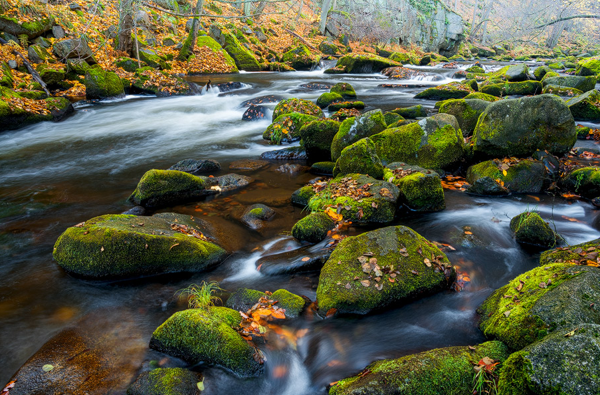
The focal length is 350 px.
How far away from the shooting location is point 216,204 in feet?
23.6

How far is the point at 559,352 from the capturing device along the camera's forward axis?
2.44 m

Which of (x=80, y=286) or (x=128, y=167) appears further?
(x=128, y=167)

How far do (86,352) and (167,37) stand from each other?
72.4 feet

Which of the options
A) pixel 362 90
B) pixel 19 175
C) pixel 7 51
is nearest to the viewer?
pixel 19 175

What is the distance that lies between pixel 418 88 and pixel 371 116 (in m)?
12.0

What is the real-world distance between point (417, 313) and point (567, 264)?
169 cm

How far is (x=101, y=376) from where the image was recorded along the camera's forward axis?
3386 mm

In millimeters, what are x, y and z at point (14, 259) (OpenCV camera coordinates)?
(-4350, 944, 5444)

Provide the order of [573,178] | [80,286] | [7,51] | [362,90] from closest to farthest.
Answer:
1. [80,286]
2. [573,178]
3. [7,51]
4. [362,90]

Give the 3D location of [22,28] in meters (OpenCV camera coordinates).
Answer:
(-11.59, -7.09, 14.83)

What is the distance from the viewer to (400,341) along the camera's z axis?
12.6ft

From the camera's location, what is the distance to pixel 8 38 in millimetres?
14341

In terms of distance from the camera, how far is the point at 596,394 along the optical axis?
2.27 metres

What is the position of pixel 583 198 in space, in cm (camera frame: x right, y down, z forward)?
(555, 2, 668)

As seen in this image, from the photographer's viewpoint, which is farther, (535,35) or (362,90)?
(362,90)

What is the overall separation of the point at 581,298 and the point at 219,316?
349 cm

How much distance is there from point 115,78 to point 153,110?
3139mm

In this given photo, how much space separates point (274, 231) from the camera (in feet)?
20.3

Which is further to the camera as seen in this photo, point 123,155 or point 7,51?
point 7,51

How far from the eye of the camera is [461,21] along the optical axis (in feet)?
141

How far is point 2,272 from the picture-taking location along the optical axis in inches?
203

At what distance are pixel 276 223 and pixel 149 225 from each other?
2.14m
